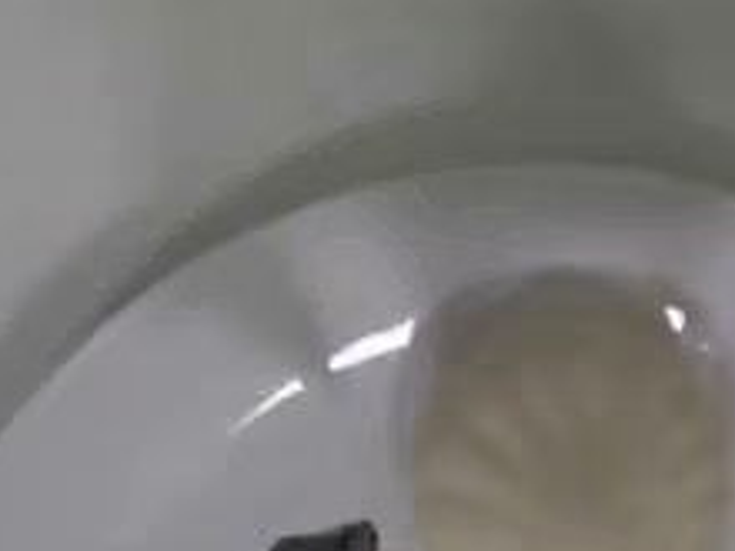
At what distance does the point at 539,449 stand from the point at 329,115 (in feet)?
0.323

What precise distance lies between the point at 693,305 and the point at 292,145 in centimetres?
10.7

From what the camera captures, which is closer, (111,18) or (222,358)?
(222,358)

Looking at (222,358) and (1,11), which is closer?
(222,358)

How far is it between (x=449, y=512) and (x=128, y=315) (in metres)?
0.086

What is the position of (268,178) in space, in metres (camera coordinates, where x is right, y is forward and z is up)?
(-0.023, 0.280, 0.024)

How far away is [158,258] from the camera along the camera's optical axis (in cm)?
28.1

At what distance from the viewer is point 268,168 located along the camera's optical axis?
0.920ft

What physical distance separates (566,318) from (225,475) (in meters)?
0.089

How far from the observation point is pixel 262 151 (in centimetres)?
28.0

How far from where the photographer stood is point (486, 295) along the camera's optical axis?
0.260 metres

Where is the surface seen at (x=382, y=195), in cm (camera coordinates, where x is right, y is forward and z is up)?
(0.4, 24.8, 1.8)

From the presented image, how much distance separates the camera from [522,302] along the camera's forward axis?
259mm

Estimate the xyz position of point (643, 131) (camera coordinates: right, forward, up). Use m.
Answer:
(0.072, 0.277, 0.037)

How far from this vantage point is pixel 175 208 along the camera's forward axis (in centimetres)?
28.1

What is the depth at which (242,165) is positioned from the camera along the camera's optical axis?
281 mm

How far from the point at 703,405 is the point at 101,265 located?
15.2cm

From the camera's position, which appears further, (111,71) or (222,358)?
(111,71)

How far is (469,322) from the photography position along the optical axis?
26.2cm

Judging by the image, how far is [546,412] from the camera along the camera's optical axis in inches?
9.96

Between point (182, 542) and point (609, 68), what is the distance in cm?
15.8
